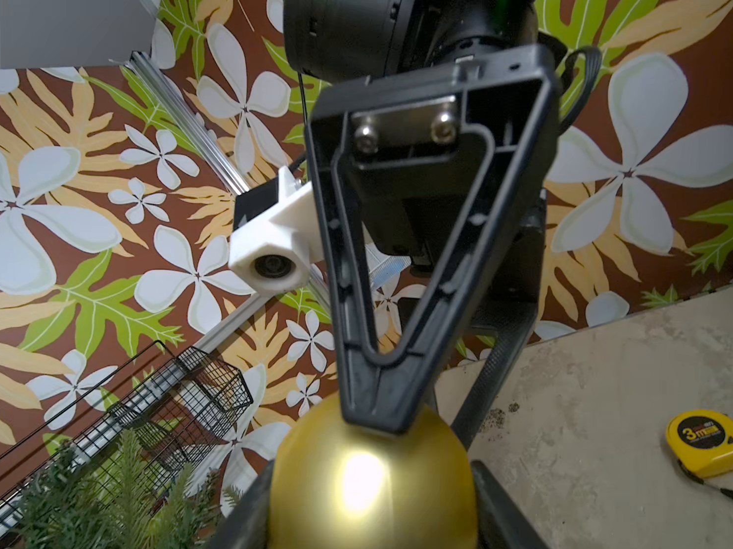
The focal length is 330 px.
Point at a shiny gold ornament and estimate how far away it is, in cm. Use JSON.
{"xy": [372, 509], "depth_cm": 6.7}
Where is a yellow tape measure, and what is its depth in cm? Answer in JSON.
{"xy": [711, 445], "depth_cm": 31.1}
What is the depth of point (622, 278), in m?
0.566
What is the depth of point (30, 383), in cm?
46.3
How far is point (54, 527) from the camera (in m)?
0.190
